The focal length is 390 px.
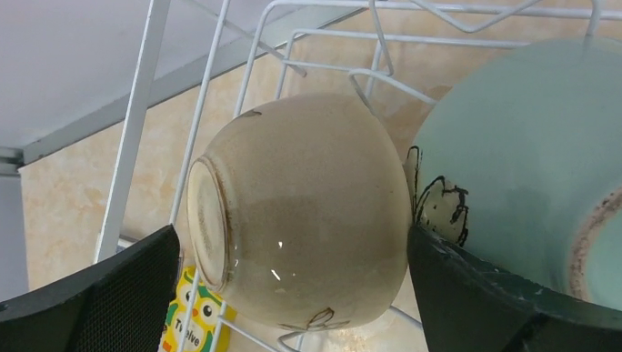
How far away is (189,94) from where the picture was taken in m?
0.324

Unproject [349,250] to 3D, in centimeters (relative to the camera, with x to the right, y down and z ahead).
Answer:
(1.4, 2.7, 14.0)

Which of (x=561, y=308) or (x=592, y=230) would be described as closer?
(x=561, y=308)

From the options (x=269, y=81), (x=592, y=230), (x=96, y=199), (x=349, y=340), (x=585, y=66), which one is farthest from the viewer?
(x=96, y=199)

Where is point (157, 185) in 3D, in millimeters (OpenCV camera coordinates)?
(-133, 8, 333)

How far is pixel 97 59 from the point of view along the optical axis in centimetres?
31.1

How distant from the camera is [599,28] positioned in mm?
204

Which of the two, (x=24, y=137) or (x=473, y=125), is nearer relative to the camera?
(x=473, y=125)

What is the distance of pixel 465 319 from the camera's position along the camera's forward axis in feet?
0.326

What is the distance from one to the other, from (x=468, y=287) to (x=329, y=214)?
53 mm

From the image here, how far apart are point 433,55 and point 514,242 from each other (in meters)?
0.154

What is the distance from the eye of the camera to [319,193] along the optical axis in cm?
13.8

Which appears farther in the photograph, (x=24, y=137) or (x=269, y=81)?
(x=24, y=137)

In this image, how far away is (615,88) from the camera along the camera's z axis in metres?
0.115

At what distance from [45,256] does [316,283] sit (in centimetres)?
38.9

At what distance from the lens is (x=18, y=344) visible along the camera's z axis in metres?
0.060

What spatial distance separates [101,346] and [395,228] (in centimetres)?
10.0

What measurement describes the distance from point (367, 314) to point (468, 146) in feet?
0.248

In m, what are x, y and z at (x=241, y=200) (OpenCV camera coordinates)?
(-0.025, 0.009, 0.138)

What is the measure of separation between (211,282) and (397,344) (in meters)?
0.136

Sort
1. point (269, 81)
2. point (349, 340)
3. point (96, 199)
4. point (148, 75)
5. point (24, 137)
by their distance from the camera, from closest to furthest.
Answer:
point (148, 75) → point (349, 340) → point (269, 81) → point (96, 199) → point (24, 137)

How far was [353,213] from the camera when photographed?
0.456 ft

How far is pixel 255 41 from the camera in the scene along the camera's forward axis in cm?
23.7
